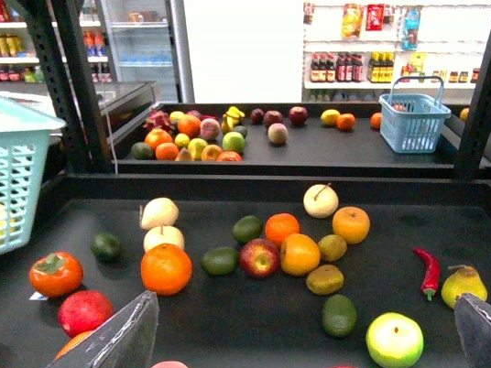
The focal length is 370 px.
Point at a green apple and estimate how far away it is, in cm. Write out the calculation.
Location: (395, 340)
Edge pixels: (382, 366), (406, 317)
Size in the image = √((406 − 382)² + (366 − 317)²) = 55 px
Real size ≈ 8.6 cm
Depth = focal length × real size / size in the image = 370 × 8.6 / 55 = 57.9 cm
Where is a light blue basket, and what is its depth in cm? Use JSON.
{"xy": [5, 189], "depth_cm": 50.2}
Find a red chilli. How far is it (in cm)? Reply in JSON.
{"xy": [430, 286], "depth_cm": 70.7}
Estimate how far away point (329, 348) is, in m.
0.60
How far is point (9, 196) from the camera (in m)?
0.51
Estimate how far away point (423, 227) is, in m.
0.93
